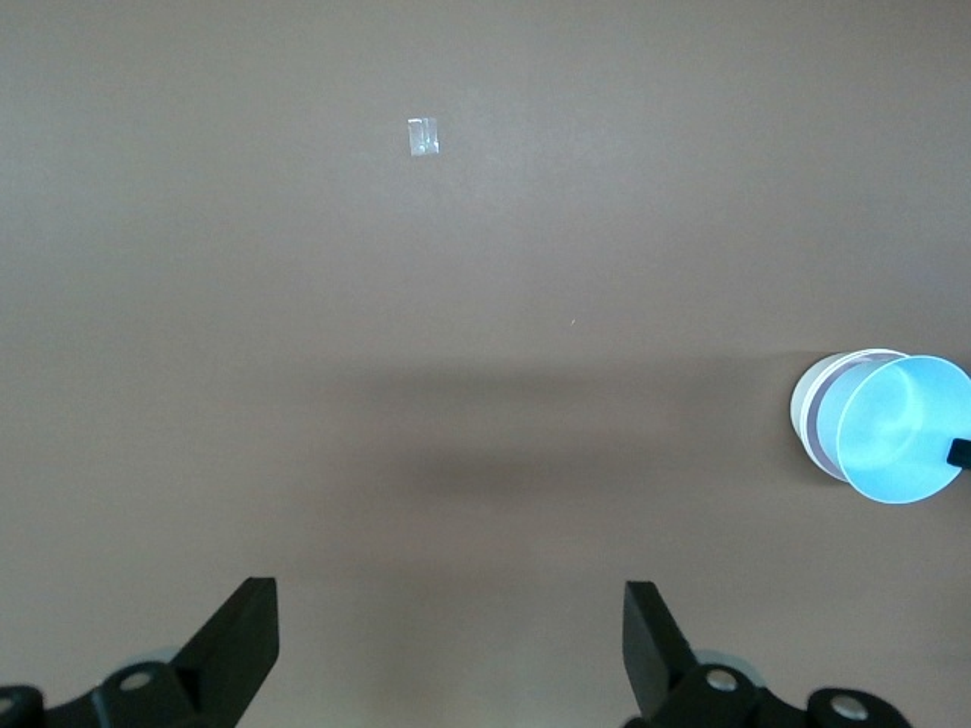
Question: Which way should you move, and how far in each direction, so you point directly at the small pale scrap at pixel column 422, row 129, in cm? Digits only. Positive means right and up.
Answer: -4.9, +24.0

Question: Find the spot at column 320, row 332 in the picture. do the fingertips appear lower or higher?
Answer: lower

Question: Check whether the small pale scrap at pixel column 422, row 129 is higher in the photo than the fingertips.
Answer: yes

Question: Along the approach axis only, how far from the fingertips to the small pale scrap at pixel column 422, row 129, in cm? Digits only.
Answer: 36.5

